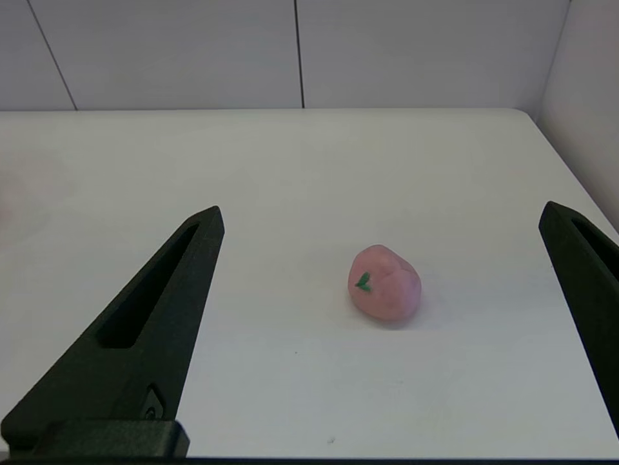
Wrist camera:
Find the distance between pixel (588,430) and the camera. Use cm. 26.3
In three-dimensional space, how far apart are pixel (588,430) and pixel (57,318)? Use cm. 43.2
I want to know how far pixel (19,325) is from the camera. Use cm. 38.6
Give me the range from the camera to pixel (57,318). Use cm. 38.7
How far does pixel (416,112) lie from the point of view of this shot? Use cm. 68.5
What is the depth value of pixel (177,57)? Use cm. 69.7
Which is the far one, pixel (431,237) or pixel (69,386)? pixel (431,237)
